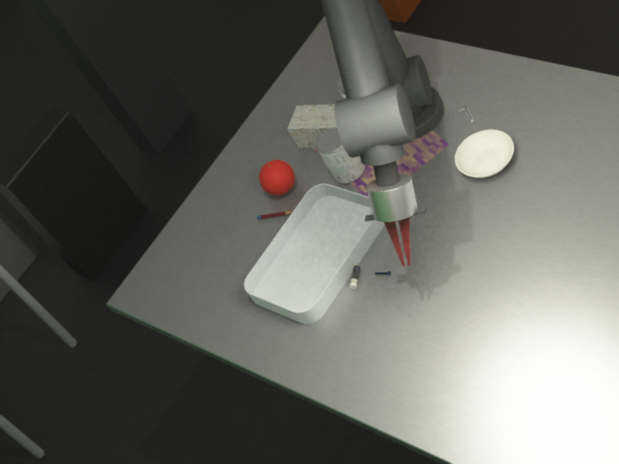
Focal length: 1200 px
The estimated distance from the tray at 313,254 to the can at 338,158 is 0.2 m.
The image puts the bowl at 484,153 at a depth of 2.5 m.
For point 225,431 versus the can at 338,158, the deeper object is point 225,431.
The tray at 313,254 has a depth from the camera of 2.5 m.
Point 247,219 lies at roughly 2.7 m from the camera.
